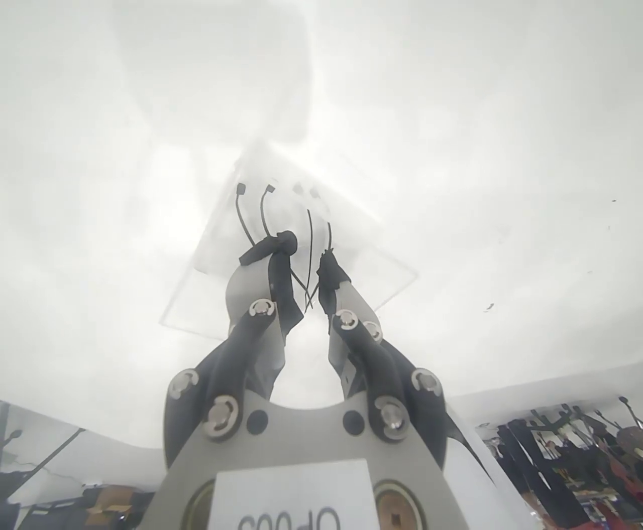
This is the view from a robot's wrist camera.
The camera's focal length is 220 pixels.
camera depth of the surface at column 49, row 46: 3.3 inches
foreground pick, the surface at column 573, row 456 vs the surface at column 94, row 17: the surface at column 94, row 17
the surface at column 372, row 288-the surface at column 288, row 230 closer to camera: the surface at column 288, row 230
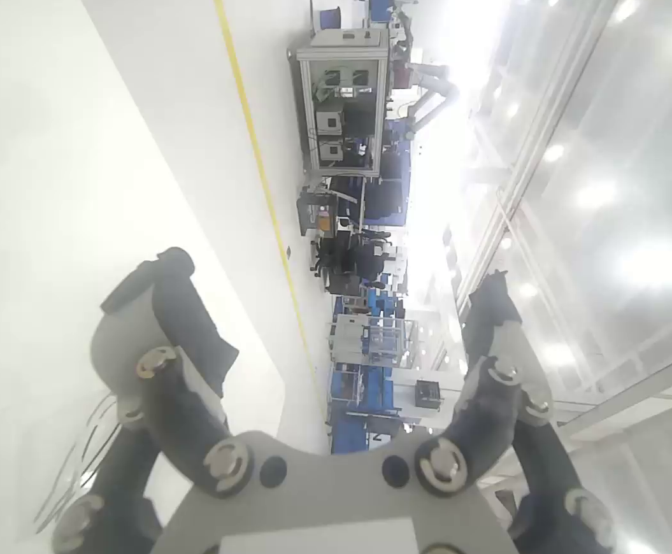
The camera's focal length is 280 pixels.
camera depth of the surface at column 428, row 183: 209.9 inches
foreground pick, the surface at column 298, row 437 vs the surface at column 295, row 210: the surface at column 295, row 210
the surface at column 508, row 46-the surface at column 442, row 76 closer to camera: the surface at column 442, row 76
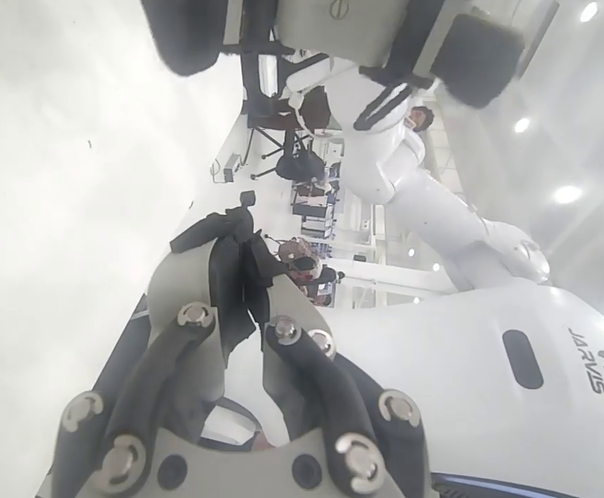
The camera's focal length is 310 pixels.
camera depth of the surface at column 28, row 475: 10.1 inches
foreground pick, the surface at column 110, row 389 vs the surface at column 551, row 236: the surface at column 110, row 389
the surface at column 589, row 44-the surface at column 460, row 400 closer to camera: the surface at column 460, row 400
